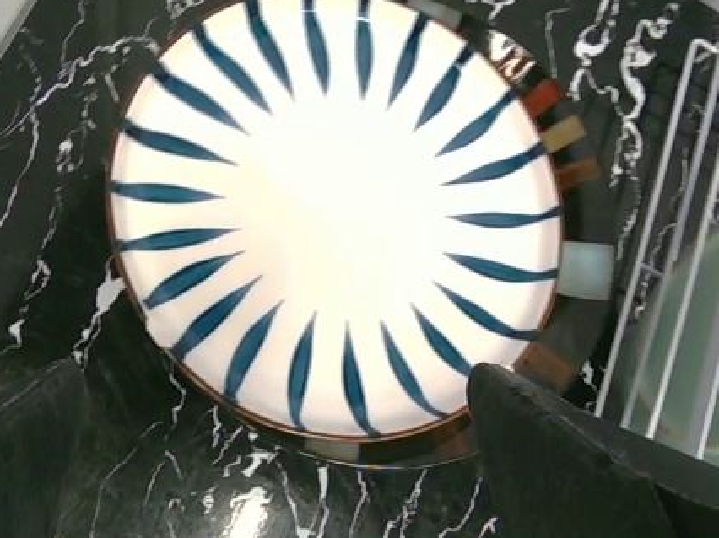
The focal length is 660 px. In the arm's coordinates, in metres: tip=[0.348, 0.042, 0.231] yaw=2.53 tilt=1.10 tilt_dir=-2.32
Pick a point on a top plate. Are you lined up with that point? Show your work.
Top plate: at (338, 199)
Going straight down, the gripper lands at: (207, 403)
Gap right in the picture ≈ 0.056 m
Gap up in the picture ≈ 0.091 m
Picture right, in the arm's axes = (cos(yaw), sin(yaw)) = (cos(2.53), sin(2.53)) = (-0.819, 0.574)
Picture up, in the arm's axes = (-sin(yaw), cos(yaw)) = (-0.574, -0.819)
Move = gap right × picture right + gap up × picture up = 0.056 × (-0.819, 0.574) + 0.091 × (-0.574, -0.819) = (-0.098, -0.042) m
Target = tip + move = (0.348, 0.042) + (-0.098, -0.042) = (0.250, 0.000) m
Length of the move = √((-0.098)² + (-0.042)²) = 0.107 m
Lined up (within 0.02 m)? 0.107 ≥ 0.02, so no
